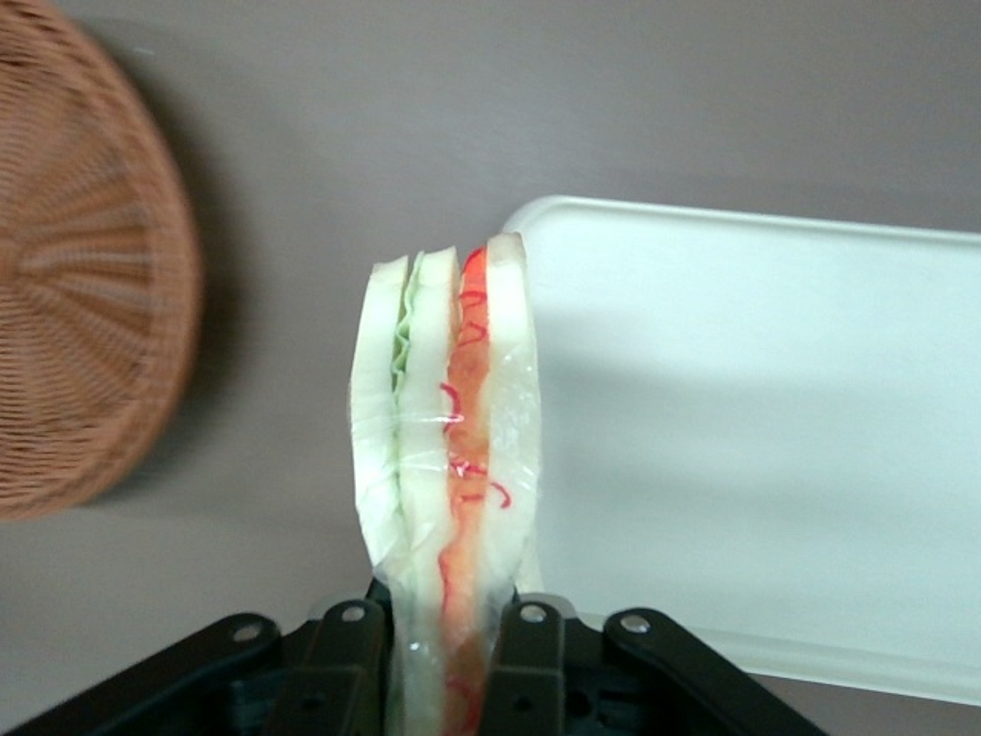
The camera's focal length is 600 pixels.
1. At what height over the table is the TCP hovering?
19.0 centimetres
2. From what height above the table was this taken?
33.8 centimetres
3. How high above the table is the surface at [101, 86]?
5.9 centimetres
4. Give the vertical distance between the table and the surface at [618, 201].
0.0 centimetres
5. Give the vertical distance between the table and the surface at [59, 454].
2.4 centimetres
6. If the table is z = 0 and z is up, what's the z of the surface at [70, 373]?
1.6 centimetres
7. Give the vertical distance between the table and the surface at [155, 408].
5.6 centimetres
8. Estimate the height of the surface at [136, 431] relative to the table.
5.5 centimetres
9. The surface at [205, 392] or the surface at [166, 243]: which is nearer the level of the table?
the surface at [205, 392]
